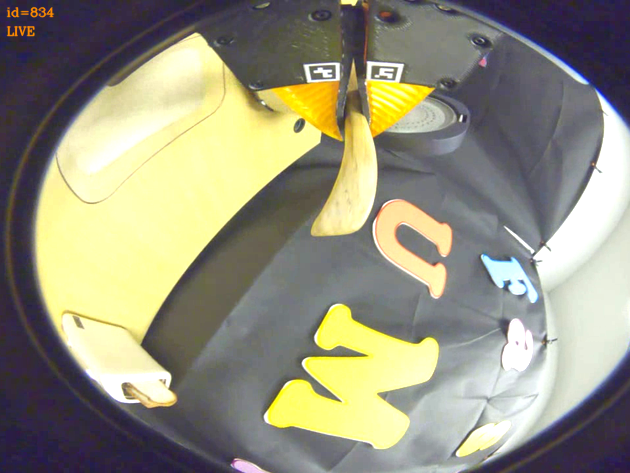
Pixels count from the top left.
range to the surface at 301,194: 73.4 centimeters
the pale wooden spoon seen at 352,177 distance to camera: 10.1 centimeters
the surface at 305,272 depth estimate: 55.4 centimeters
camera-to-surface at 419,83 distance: 5.8 centimeters
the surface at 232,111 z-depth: 36.4 centimeters
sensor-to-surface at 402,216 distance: 74.9 centimeters
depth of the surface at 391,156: 100.3 centimeters
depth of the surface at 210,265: 53.5 centimeters
